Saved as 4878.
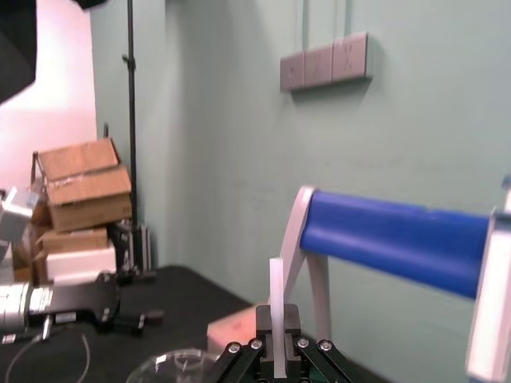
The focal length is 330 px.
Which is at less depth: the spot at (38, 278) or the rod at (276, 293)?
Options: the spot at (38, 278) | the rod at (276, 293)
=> the rod at (276, 293)
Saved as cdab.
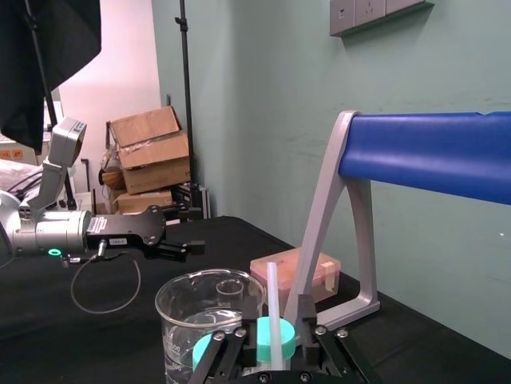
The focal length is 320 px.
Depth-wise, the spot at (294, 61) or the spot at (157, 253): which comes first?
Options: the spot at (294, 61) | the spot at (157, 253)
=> the spot at (157, 253)
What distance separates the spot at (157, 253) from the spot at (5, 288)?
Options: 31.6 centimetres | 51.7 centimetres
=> 31.6 centimetres
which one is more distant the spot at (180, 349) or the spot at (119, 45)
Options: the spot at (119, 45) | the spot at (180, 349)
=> the spot at (119, 45)
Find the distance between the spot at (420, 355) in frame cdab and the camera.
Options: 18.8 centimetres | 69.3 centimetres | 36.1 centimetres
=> 36.1 centimetres
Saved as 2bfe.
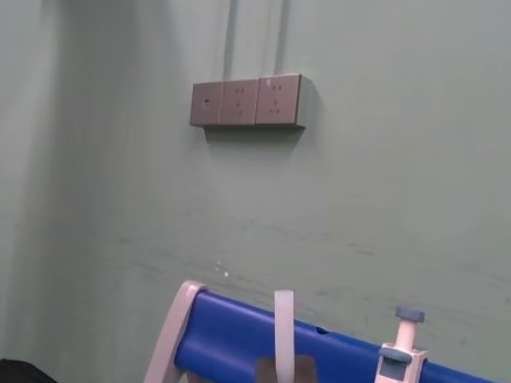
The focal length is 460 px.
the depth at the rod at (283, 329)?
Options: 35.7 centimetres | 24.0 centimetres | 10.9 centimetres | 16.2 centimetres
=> 16.2 centimetres
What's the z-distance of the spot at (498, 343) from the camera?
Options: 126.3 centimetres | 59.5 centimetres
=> 59.5 centimetres
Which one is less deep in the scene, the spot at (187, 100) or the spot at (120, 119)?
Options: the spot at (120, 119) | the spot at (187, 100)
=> the spot at (187, 100)
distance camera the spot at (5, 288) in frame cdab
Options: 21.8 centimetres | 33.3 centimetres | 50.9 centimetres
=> 50.9 centimetres
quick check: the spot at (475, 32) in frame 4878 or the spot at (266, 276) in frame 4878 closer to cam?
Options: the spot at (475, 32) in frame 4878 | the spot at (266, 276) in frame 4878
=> the spot at (475, 32) in frame 4878
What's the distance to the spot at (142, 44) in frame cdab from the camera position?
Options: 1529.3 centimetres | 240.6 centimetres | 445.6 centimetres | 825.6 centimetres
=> 240.6 centimetres
